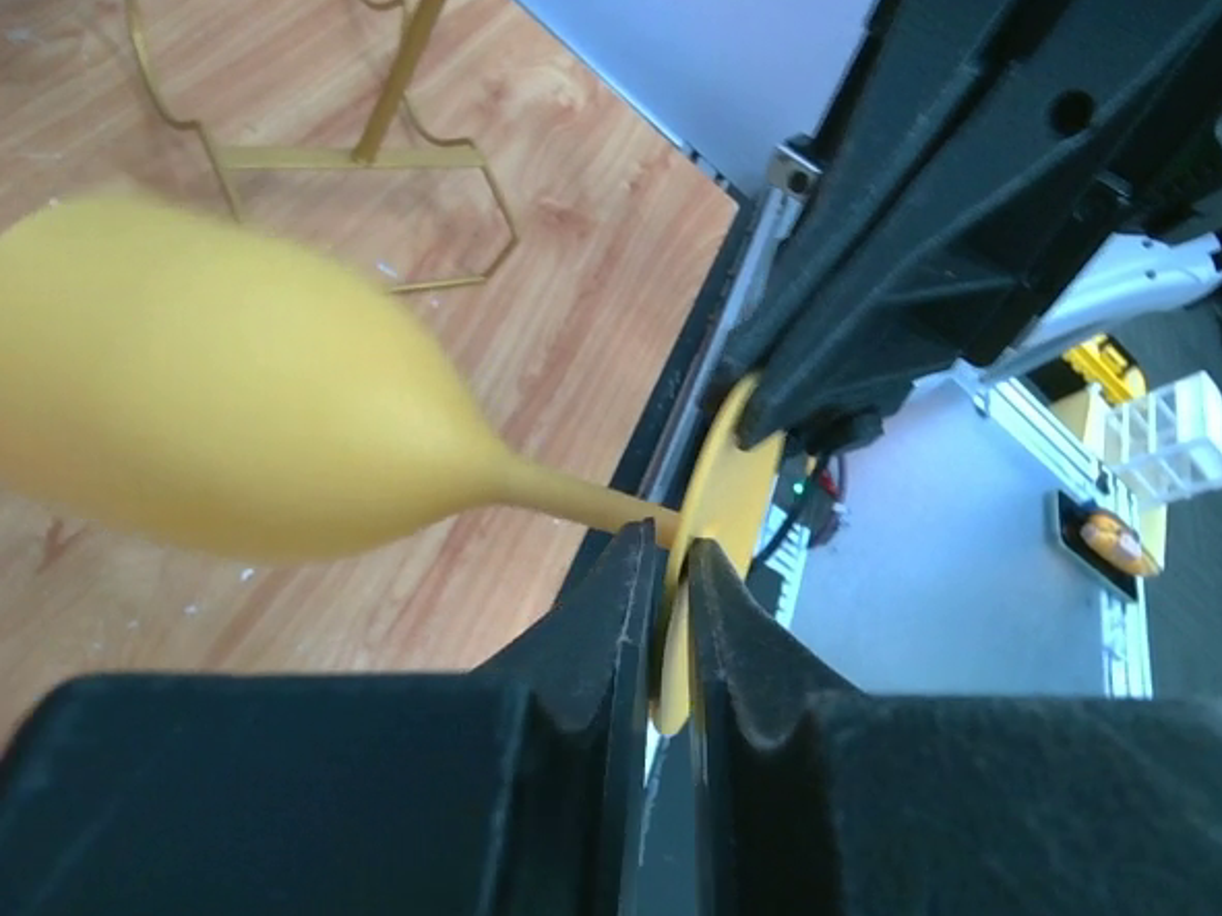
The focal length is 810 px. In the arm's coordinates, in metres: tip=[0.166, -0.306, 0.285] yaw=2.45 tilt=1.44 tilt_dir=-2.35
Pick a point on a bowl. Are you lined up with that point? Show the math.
Bowl: at (209, 439)
Where the gripper would land if lowered straight down: (314, 749)
Error right in the image ≈ -0.077 m
Error up in the image ≈ 0.013 m
Image right, in the arm's axes = (cos(yaw), sin(yaw)) = (cos(2.45), sin(2.45)) = (-0.770, 0.638)
Image up, in the arm's axes = (-sin(yaw), cos(yaw)) = (-0.638, -0.770)
Move = error right × image right + error up × image up = -0.077 × (-0.770, 0.638) + 0.013 × (-0.638, -0.770) = (0.051, -0.059) m
Goal = tip + move = (0.166, -0.306) + (0.051, -0.059) = (0.217, -0.365) m
Length of the move = √(0.051² + (-0.059)²) = 0.078 m
Lined up (within 0.02 m)? 0.078 ≥ 0.02, so no
